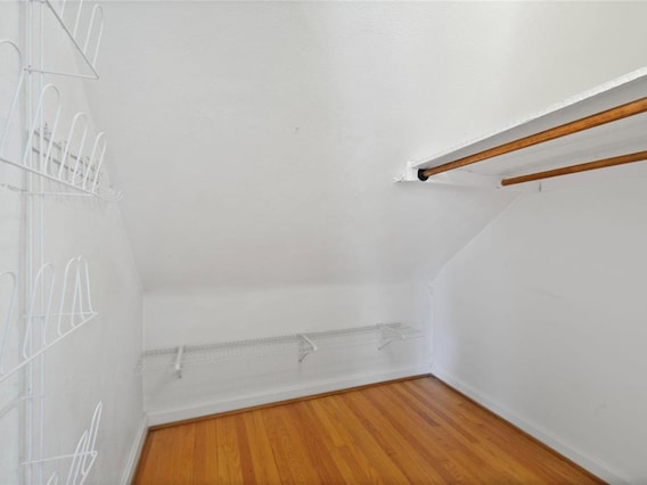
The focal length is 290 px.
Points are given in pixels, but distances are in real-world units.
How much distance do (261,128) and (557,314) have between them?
200 centimetres

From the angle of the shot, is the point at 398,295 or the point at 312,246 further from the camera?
the point at 398,295

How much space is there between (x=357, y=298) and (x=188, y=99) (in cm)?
192

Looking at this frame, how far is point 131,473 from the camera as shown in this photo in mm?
1480

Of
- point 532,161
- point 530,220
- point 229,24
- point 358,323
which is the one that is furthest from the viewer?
point 358,323

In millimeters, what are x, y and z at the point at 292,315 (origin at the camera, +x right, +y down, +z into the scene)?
(-257, 582, 2289)

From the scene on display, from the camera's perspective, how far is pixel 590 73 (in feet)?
4.20

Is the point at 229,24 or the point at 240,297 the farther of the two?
the point at 240,297

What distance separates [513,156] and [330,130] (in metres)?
1.01

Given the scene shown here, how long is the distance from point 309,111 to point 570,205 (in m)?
1.62

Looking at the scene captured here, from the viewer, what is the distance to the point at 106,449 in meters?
1.17

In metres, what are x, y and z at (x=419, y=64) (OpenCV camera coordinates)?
(0.38, -0.71, 1.17)

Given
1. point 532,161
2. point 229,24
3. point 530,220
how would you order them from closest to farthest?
point 229,24 < point 532,161 < point 530,220

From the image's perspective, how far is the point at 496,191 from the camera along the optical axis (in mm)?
2008

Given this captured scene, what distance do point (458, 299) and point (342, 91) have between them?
2031mm

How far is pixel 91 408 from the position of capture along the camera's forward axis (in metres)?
1.01

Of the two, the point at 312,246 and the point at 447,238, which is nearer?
the point at 312,246

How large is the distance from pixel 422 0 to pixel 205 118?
88 cm

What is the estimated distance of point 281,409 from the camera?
2.16 metres

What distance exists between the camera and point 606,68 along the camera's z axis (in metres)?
1.25

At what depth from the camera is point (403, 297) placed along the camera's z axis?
8.80 ft

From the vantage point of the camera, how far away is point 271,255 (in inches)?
74.7

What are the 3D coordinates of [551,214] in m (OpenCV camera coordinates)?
(1.39, -0.17, 1.84)
